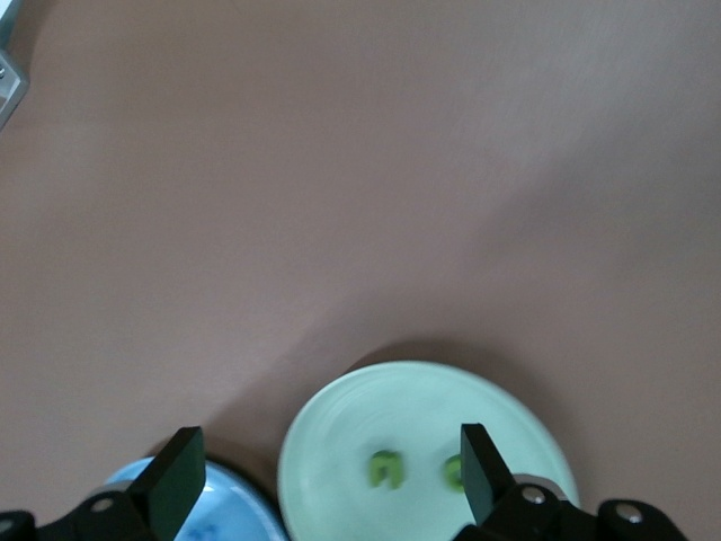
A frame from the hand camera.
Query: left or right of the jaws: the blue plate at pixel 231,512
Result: left
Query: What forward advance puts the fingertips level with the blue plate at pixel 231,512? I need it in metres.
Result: 0.176 metres
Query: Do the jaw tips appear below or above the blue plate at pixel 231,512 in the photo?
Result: above
